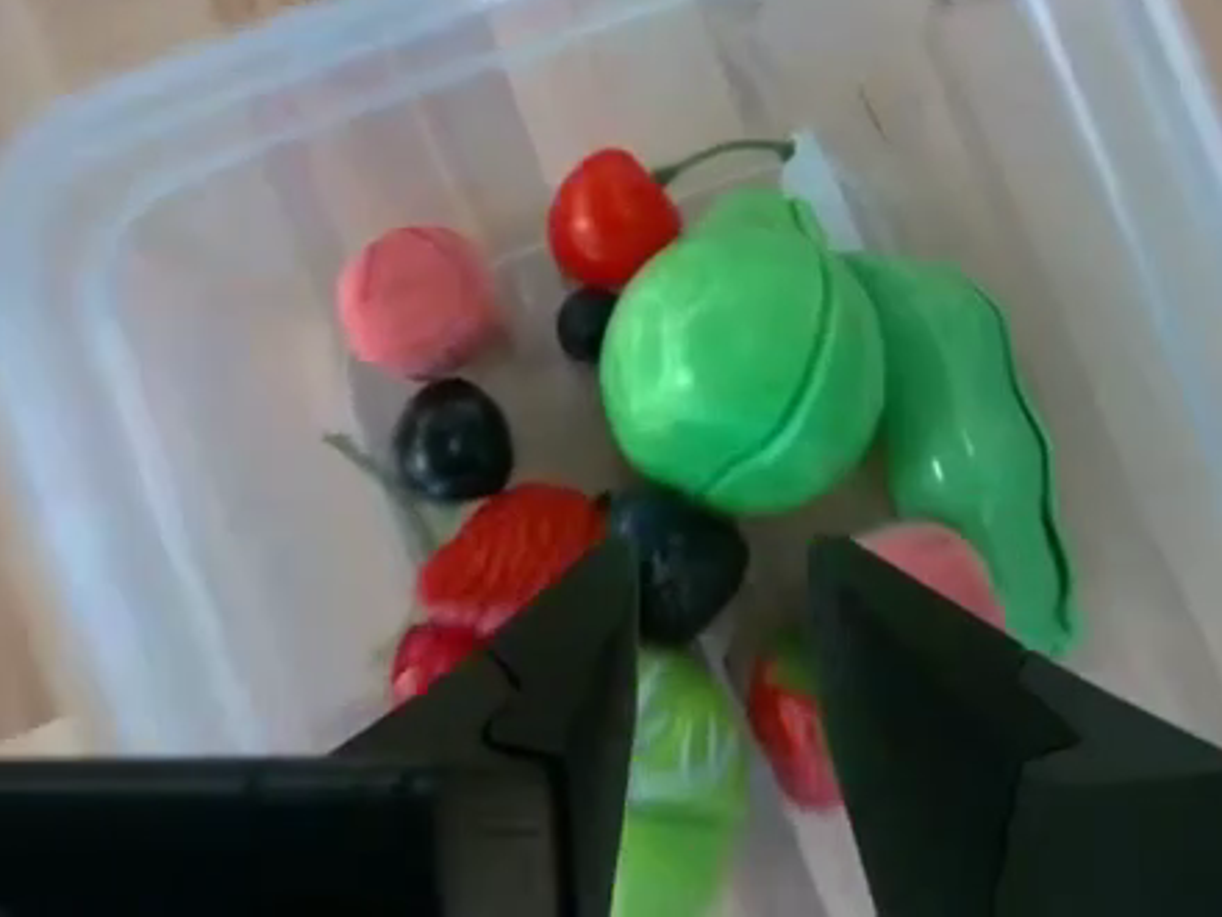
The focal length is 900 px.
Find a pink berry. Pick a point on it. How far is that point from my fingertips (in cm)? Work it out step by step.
Where the fingertips would meet: at (740, 582), depth ≈ 11.0 cm
Pink berry: at (415, 295), depth ≈ 16.2 cm
Ahead = object depth − fingertip depth = 16.2 − 11.0 = 5.2 cm
Right of the fingertips ≈ -5.4 cm
Down from the fingertips ≈ -4.2 cm
Distance = √(ahead² + right² + down²) = √(5.2² + (-5.4)² + (-4.2)²) = 8.6 cm
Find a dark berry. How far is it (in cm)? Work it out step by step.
Pixel: (679, 562)
Edge pixels: (665, 491), (706, 626)
Apparent size = √((706 − 665)² + (626 − 491)²) = 141 px
Actual size ≈ 2.5 cm
Distance from the camera = focal length × actual size ÷ apparent size = 900 × 2.5 ÷ 141 = 16.0 cm
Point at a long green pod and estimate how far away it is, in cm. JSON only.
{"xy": [970, 459], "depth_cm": 15.2}
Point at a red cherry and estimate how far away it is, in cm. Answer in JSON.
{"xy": [609, 215], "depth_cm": 16.3}
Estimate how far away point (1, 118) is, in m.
0.178
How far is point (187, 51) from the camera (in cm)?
18.0
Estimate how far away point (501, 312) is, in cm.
18.0
